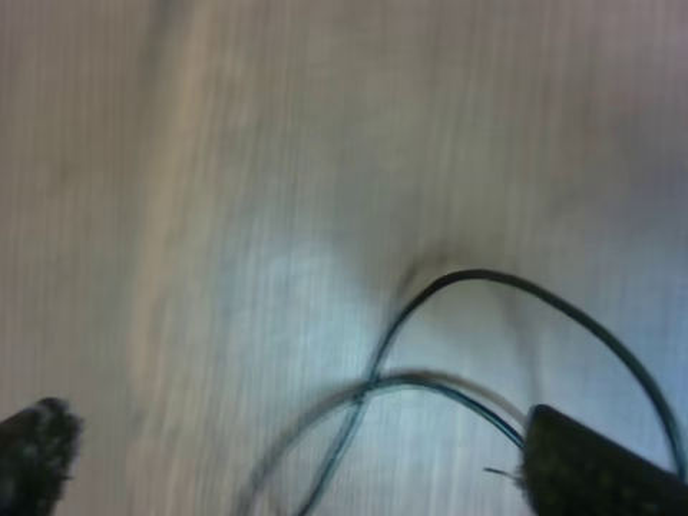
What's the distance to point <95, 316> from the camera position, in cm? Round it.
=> Around 27cm.
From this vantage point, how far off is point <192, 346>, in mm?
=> Estimated at 263mm.
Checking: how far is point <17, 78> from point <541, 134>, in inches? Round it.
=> They're about 12in apart.
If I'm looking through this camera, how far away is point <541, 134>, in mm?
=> Point <541, 134> sits about 224mm away.
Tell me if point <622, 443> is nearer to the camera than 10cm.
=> No
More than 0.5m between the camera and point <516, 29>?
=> No
